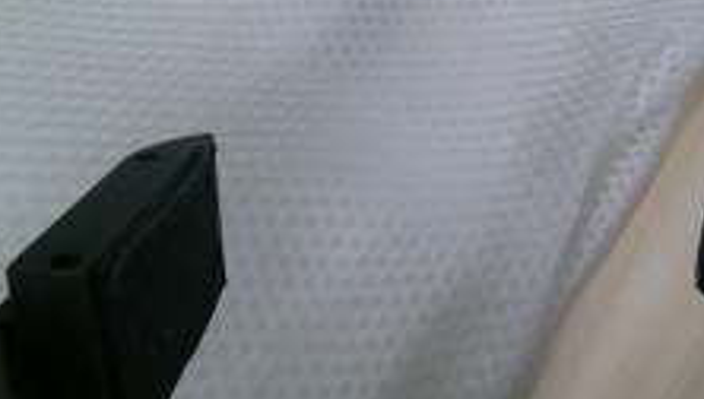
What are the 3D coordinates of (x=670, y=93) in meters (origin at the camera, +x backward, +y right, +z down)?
(-0.176, 0.085, -0.028)

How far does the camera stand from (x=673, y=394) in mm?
153

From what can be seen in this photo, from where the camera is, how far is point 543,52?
17.7 centimetres

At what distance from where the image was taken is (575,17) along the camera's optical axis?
18.1 centimetres

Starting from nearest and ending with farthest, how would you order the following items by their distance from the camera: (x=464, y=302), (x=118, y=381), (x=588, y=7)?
(x=118, y=381) < (x=464, y=302) < (x=588, y=7)

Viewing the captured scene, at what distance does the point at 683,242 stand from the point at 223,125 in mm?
117

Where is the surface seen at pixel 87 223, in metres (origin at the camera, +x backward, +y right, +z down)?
(-0.082, -0.030, 0.003)

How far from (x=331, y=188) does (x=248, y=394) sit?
0.050 meters

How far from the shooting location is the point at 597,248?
0.163 meters

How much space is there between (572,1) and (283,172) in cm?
9.1

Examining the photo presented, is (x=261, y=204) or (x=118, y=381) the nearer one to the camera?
(x=118, y=381)

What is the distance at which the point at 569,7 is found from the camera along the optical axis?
18.1 cm

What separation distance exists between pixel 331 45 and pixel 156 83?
0.145 feet

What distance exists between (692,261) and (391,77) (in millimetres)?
88

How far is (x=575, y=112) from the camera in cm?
17.3

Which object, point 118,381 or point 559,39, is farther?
point 559,39

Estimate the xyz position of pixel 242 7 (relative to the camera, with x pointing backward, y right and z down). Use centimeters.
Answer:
(-18.0, -2.8, -5.0)

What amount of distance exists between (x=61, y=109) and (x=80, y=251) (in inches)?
4.33

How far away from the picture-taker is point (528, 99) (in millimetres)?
173

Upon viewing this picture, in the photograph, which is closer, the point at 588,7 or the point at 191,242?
the point at 191,242

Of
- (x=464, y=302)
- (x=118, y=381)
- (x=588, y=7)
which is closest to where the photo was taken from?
(x=118, y=381)

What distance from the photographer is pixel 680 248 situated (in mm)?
164

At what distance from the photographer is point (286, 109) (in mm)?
172
